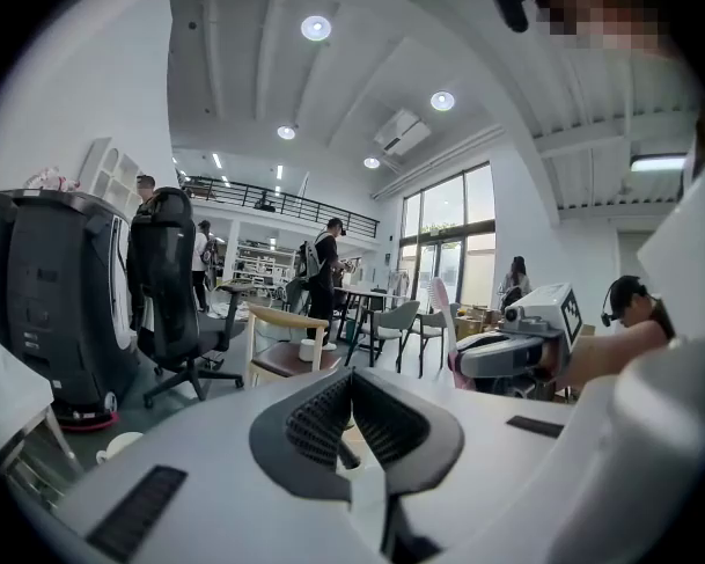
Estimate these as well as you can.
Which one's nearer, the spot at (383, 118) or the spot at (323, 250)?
the spot at (323, 250)

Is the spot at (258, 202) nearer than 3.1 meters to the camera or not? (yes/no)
no

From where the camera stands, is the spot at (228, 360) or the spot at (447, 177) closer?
the spot at (228, 360)

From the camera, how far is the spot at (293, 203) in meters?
5.60 meters

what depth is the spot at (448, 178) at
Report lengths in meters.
4.45 meters

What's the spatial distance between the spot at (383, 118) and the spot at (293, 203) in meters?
3.95 meters

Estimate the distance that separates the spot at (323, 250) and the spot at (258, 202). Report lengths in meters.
4.79 meters

